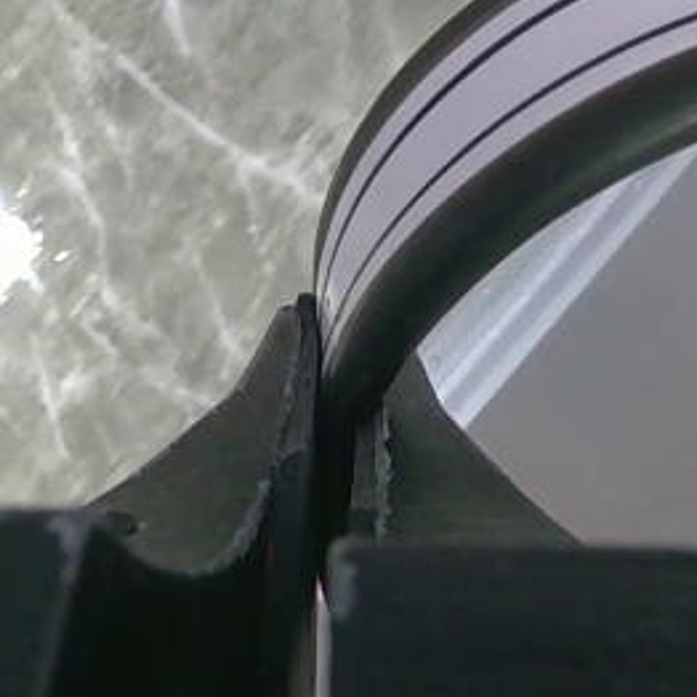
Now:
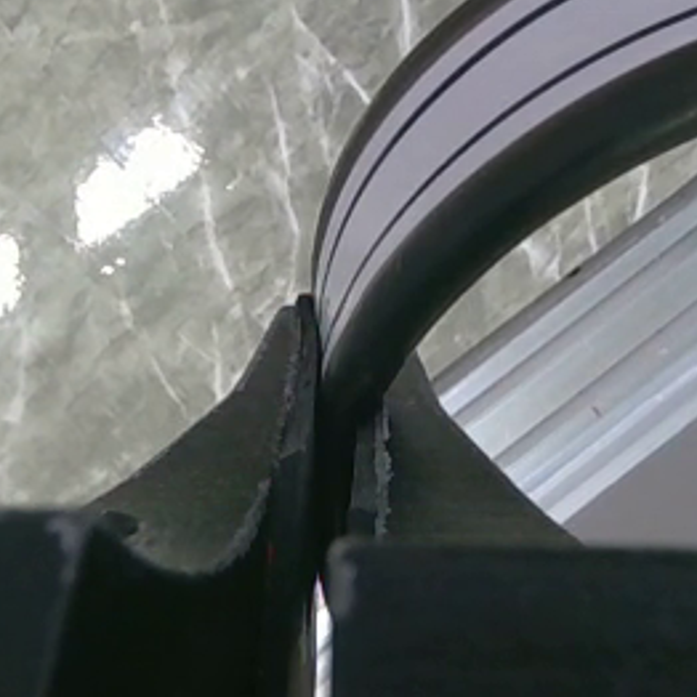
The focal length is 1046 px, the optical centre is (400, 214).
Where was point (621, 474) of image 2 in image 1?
[472, 417]
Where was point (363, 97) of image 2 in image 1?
[148, 82]
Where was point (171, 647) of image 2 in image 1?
on the gripper
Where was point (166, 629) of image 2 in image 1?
on the gripper
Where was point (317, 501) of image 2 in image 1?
on the gripper
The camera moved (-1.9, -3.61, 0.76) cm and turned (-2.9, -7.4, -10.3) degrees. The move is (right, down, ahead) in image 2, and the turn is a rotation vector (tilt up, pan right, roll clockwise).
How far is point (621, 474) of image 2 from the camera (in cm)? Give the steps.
Same point in image 1: (472, 417)
Lens distortion: small
With the camera's turn undone = (472, 417) rotated by (2.9, 7.4, 10.3) degrees = (574, 387)
Disparity in y = 387 - 474 = -87 px
Pixels from centre = 387 - 214 = 173 px
Depth = (focal length · move down - pixels from centre · move ahead) / disparity = (1046 · (-3.61) - 173 · 0.76) / (-87) = (-3776.06 - 131.48) / (-87) = -3907.54 / (-87) = 44.9 cm
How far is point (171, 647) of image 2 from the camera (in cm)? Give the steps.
Same point in image 1: it moves with the camera, so can't triangulate
Estimated depth ≈ 4.8 cm
